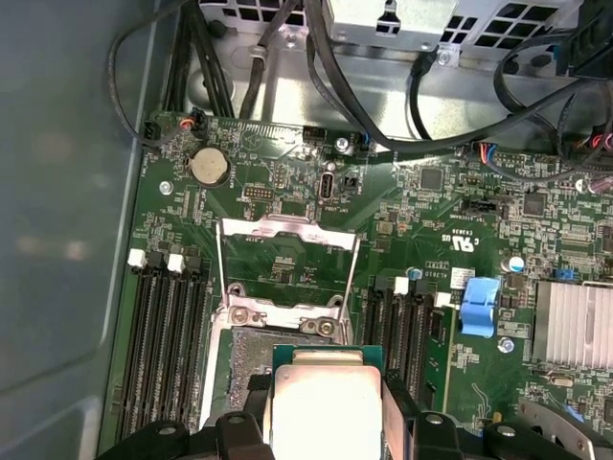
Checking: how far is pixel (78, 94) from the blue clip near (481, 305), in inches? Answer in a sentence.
Pixel (78, 94) and the blue clip near (481, 305) sit about 8.5 inches from each other.

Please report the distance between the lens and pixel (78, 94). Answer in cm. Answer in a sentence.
The depth of pixel (78, 94) is 15.6 centimetres.

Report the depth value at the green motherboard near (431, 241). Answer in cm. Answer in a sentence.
Along the camera's viewing axis, the green motherboard near (431, 241) is 20.8 centimetres out.

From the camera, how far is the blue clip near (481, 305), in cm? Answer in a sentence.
Seen from the camera, the blue clip near (481, 305) lies at a depth of 20.1 centimetres.

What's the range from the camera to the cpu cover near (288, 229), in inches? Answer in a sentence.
Along the camera's viewing axis, the cpu cover near (288, 229) is 8.1 inches out.

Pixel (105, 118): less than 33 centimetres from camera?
yes

